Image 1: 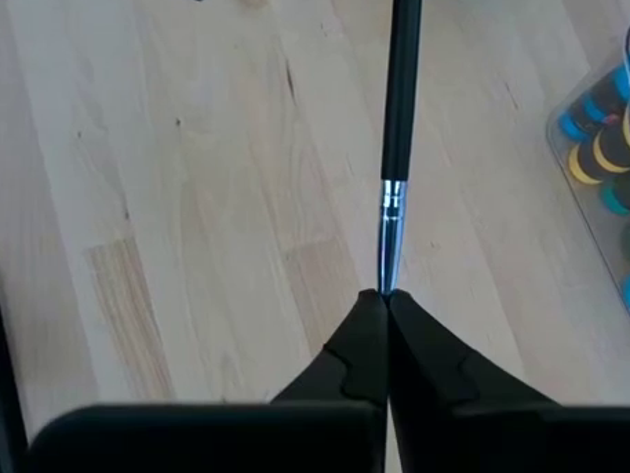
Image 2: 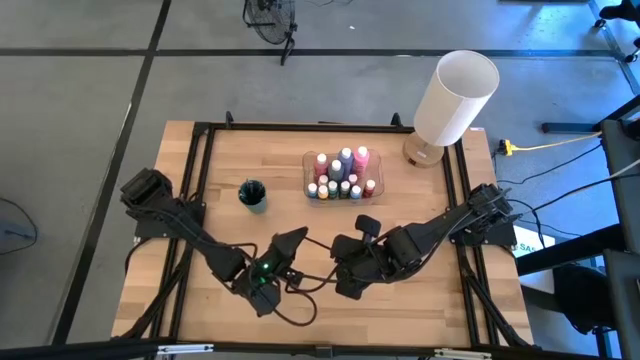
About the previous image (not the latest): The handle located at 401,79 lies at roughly 9.9 centimeters from the camera.
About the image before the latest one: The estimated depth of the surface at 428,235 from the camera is 32.4 centimeters.
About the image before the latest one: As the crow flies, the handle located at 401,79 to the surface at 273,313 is 23.7 centimeters.
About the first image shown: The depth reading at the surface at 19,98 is 33.6 centimeters.
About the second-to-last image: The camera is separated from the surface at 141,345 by 30.9 centimeters.
